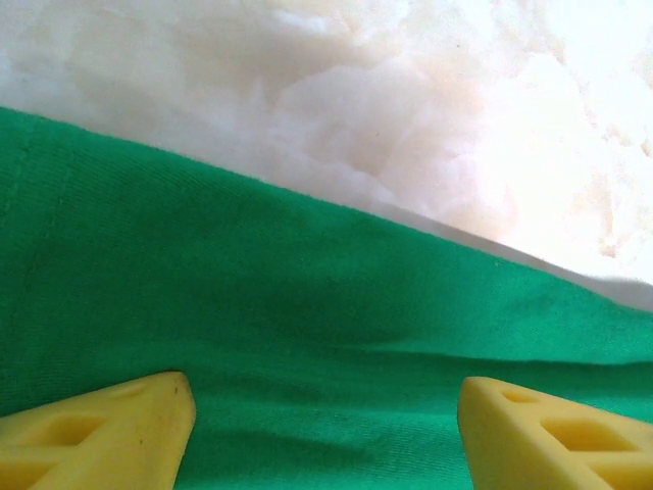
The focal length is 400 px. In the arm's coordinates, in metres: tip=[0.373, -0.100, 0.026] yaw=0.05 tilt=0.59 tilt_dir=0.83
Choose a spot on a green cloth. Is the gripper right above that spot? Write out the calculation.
Green cloth: at (324, 327)
Spot straight below the gripper: (303, 377)
Offset right in the picture ~ 0.006 m
Offset up in the picture ~ 0.013 m
Picture right, in the arm's axes = (cos(yaw), sin(yaw)) = (cos(0.05), sin(0.05)) = (0.999, 0.050)
Picture up, in the arm's axes = (-sin(yaw), cos(yaw)) = (-0.050, 0.999)
Move = offset right * picture right + offset up * picture up = 0.006 * (0.999, 0.050) + 0.013 * (-0.050, 0.999) = (0.005, 0.013) m
Target = tip + move = (0.373, -0.100) + (0.005, 0.013) = (0.378, -0.087) m
Length of the move = sqrt(0.005**2 + 0.013**2) = 0.014 m
Lined up (within 0.02 m)? 0.014 < 0.02, so yes
